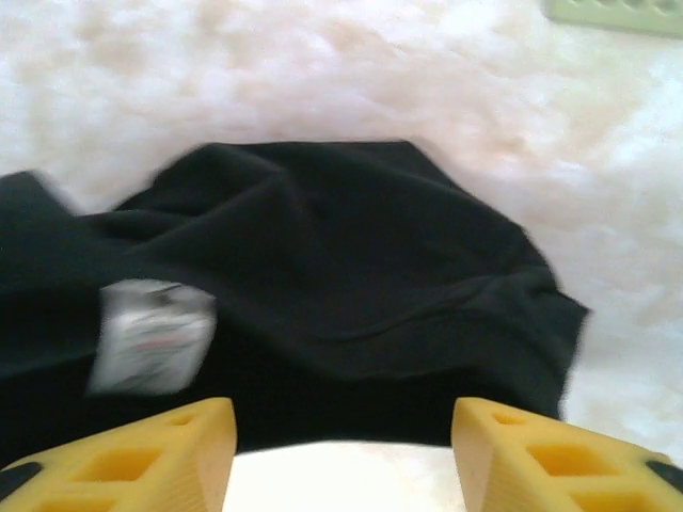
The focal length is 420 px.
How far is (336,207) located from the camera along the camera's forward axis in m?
0.222

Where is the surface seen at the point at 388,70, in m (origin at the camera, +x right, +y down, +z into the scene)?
(0.032, -0.127, 0.281)

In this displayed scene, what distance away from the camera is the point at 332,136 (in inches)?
10.95

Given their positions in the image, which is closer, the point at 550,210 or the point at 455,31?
the point at 550,210

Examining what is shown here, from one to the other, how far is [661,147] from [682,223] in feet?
0.141

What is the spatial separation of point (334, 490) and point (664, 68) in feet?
0.947

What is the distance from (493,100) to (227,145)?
167 mm

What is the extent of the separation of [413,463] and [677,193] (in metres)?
0.190

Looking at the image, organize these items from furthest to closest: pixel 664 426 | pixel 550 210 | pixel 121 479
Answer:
pixel 550 210 → pixel 664 426 → pixel 121 479

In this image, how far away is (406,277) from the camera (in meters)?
0.200

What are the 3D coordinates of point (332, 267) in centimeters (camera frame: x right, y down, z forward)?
(-0.5, 0.3, 20.7)

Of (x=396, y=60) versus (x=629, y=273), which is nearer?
(x=629, y=273)

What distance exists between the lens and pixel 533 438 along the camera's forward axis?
0.071 meters

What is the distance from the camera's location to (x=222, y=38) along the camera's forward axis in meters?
0.335

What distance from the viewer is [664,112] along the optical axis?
223mm

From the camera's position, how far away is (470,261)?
0.198m

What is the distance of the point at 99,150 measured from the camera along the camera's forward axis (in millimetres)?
337
